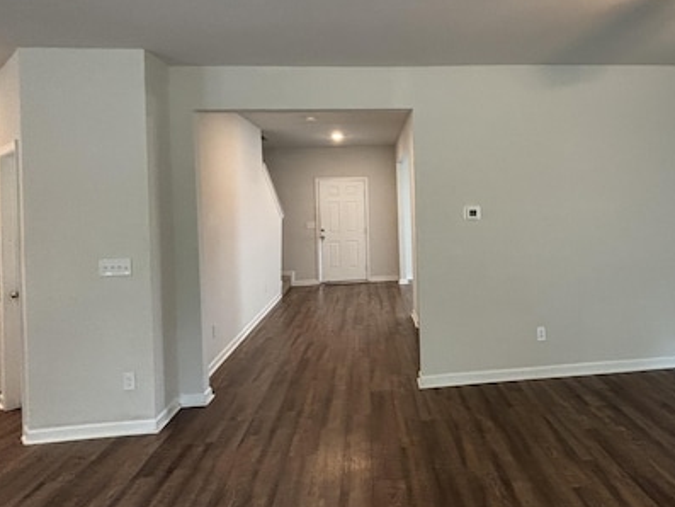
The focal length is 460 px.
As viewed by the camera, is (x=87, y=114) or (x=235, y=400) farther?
(x=235, y=400)

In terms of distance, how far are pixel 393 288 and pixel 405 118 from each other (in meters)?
3.71

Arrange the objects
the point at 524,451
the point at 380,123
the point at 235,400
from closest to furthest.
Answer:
1. the point at 524,451
2. the point at 235,400
3. the point at 380,123

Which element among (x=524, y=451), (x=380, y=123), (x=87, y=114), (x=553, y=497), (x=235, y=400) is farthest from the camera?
(x=380, y=123)

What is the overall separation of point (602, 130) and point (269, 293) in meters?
5.07

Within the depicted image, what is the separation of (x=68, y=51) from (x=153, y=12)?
1.03m

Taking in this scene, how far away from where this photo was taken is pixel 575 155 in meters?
3.64

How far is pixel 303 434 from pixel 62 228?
85.2 inches

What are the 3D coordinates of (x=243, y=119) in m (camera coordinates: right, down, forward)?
(-1.09, -1.65, 5.64)

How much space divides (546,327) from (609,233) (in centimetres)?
100

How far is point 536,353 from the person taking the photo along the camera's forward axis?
12.6 feet

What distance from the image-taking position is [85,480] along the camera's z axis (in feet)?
10.2

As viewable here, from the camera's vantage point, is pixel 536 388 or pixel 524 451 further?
pixel 536 388

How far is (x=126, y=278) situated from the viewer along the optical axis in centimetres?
351

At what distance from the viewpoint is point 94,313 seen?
139 inches

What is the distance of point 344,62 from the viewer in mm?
3499

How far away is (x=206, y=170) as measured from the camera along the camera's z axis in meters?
4.36

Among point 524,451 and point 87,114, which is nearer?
point 524,451

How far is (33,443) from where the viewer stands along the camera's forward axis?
12.0ft

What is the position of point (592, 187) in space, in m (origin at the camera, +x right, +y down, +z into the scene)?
(2.26, -0.58, 3.66)

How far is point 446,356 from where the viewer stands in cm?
389

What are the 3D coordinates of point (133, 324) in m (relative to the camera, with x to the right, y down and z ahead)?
(-1.37, 0.45, 3.54)

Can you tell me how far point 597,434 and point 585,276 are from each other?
4.57ft
